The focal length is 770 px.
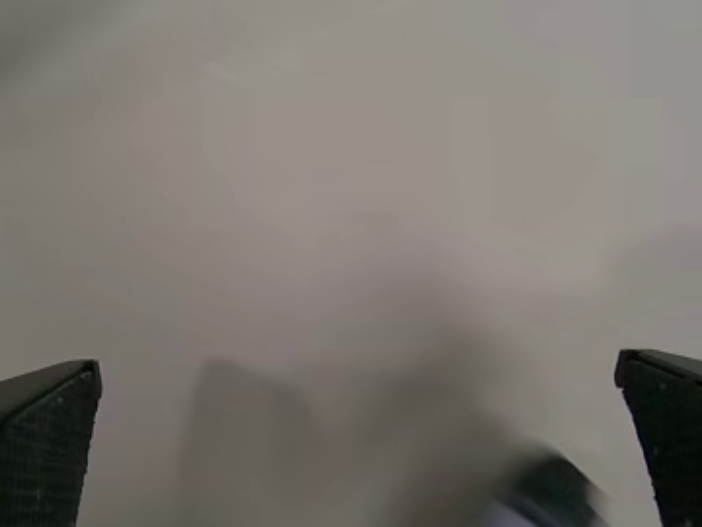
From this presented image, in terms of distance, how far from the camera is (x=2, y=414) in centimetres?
7.1

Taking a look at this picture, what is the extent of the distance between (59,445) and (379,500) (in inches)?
2.25

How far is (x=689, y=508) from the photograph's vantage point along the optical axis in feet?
0.281

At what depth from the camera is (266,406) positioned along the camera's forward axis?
0.414 ft

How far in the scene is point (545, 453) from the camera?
0.418 feet

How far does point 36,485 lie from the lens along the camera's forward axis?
7.5cm

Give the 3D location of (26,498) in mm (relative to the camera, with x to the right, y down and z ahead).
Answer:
(-32, 23, 72)

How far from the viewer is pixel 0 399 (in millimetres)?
76

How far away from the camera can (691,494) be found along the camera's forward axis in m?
0.085

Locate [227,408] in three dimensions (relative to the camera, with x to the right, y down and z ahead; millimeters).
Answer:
(-20, 24, 125)

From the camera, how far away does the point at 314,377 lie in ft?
0.426

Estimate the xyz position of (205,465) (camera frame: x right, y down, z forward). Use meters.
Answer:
(-0.023, 0.032, 0.119)

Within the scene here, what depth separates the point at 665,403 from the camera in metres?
0.092
